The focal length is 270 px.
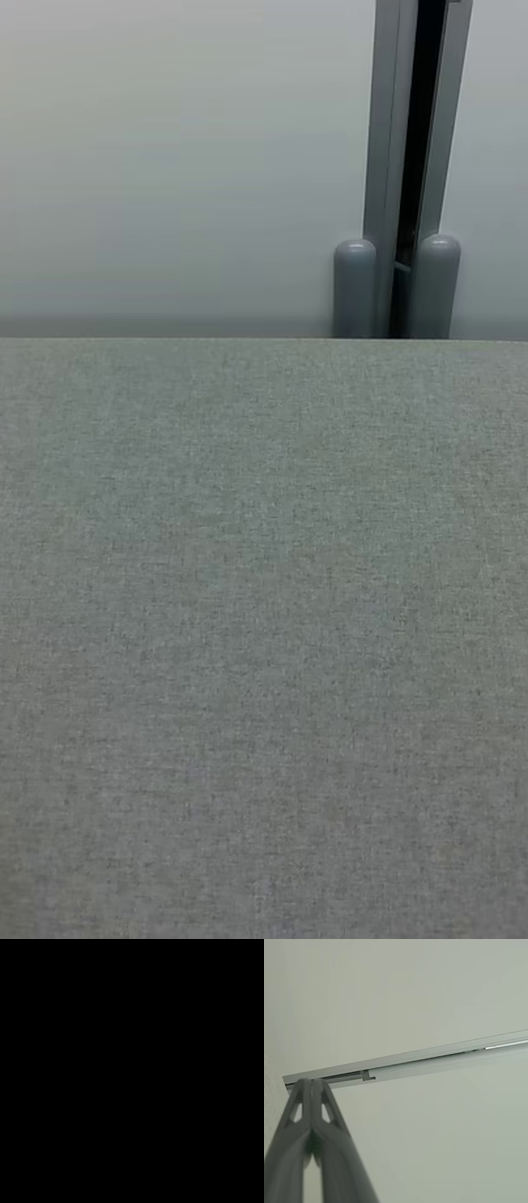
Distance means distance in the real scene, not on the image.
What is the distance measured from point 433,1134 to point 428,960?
489mm

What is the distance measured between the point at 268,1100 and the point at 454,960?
1.717 ft

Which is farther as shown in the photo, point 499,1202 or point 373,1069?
point 499,1202

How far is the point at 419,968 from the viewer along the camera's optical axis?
650 millimetres

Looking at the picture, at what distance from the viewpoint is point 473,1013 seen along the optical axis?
0.716 m

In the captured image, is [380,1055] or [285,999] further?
[380,1055]

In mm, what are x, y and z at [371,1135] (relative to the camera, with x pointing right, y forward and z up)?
(-73, 842, -195)

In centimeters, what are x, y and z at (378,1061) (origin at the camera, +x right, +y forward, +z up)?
(-4.6, 73.2, 2.6)

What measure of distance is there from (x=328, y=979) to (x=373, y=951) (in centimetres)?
11.8

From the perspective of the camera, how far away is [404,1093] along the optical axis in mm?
793

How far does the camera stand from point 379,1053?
0.727 meters

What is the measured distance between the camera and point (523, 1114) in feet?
2.839

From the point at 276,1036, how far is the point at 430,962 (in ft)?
1.346

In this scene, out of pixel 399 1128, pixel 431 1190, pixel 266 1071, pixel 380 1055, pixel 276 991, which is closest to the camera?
pixel 266 1071

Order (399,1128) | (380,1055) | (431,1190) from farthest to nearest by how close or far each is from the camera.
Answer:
1. (431,1190)
2. (399,1128)
3. (380,1055)

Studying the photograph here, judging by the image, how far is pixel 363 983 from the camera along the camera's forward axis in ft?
2.109

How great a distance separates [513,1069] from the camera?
2.631ft

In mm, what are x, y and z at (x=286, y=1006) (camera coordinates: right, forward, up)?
(-266, 634, 161)

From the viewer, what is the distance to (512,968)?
0.681 meters

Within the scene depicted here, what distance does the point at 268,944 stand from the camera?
0.568 metres

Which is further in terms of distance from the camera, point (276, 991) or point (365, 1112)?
point (365, 1112)

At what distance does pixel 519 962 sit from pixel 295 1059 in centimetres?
56.8

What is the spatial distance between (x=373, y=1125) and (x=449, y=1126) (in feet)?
0.708
